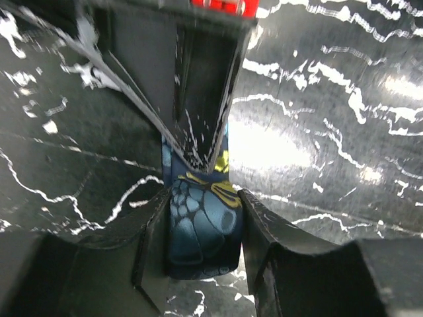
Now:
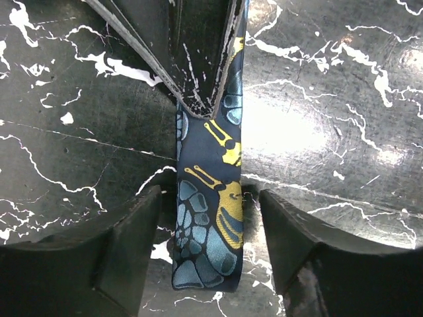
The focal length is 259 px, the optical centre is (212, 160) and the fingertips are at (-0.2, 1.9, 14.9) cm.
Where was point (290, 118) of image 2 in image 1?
[271, 132]
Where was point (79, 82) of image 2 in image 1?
[65, 93]
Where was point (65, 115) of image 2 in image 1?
[48, 124]
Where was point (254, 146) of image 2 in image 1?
[236, 158]
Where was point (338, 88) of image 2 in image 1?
[315, 105]
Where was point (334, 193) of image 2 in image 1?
[313, 205]
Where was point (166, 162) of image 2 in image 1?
[149, 173]
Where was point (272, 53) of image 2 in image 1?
[253, 71]
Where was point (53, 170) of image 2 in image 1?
[34, 178]
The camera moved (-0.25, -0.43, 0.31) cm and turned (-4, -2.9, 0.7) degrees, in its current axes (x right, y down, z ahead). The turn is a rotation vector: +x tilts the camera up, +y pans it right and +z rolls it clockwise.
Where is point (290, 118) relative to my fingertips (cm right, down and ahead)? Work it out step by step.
Match in image 1: (271, 132)
Lens distortion: small
Corrected for the turn = (271, 132) rotated by (4, 2.9, -0.7) degrees = (285, 112)
Shift in y = 112 - 118 = -6 px, too small to triangulate
Estimated depth ~ 15.6 cm
Right of the camera = (x - centre x) * depth / focal length = (290 - 212) * 15.6 / 259 = 4.7 cm
Down from the camera = (y - centre y) * depth / focal length = (118 - 160) * 15.6 / 259 = -2.5 cm
Offset = (right, down, depth) - fingertips = (4.7, -2.5, 15.6) - (-0.2, 1.9, 14.9) = (4.9, -4.4, 0.7) cm
Between the fingers? no
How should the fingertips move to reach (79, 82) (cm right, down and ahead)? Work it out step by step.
Match in image 1: (65, 93)
Lens distortion: small
Corrected for the turn = (65, 93) rotated by (4, 2.9, -0.7) degrees = (78, 77)
Shift in y = 77 - 82 = -5 px, too small to triangulate
Estimated depth ~ 14.1 cm
Right of the camera = (x - centre x) * depth / focal length = (79 - 212) * 14.1 / 259 = -7.2 cm
Down from the camera = (y - centre y) * depth / focal length = (82 - 160) * 14.1 / 259 = -4.2 cm
Offset = (right, down, depth) - fingertips = (-7.2, -4.2, 14.1) - (-0.2, 1.9, 14.9) = (-7.0, -6.1, -0.8) cm
Between the fingers? no
